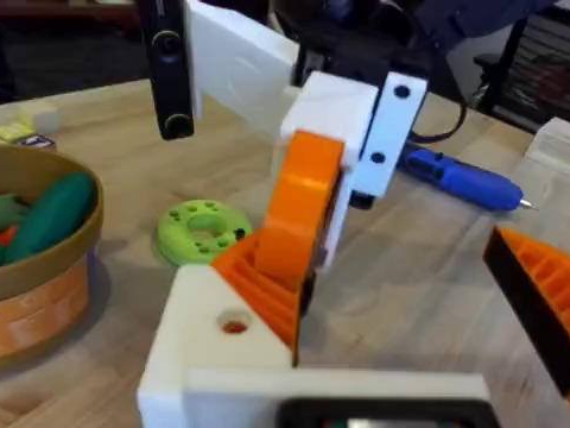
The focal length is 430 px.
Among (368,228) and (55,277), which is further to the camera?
(368,228)

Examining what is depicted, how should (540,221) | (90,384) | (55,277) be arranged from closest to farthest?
(55,277) → (90,384) → (540,221)

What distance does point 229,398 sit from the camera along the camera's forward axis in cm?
8.4

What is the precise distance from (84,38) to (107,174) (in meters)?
3.230

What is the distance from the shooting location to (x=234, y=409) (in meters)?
0.085

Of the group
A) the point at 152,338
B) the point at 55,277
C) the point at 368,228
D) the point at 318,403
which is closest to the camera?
the point at 318,403

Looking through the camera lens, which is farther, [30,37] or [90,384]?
[30,37]

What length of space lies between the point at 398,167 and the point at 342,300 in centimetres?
29.8

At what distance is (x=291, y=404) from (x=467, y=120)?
905 mm

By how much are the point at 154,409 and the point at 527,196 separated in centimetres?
68.6

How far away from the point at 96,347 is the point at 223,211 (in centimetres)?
17.8

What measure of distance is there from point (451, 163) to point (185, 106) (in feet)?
1.355

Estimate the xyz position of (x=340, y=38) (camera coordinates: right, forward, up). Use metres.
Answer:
(0.028, 0.219, 0.088)

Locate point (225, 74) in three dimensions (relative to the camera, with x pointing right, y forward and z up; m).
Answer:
(-0.039, 0.281, 0.090)

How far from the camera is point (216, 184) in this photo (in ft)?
1.706

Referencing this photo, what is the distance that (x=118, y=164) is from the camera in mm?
517

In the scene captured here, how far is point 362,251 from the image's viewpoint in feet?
1.540

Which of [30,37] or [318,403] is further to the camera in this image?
[30,37]

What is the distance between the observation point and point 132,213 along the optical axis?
449 millimetres

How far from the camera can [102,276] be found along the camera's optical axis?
37.5 centimetres

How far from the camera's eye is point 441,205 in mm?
581

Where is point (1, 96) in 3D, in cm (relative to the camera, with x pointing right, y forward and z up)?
(-92.5, 142.5, 38.2)

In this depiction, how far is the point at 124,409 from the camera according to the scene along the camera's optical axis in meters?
0.287
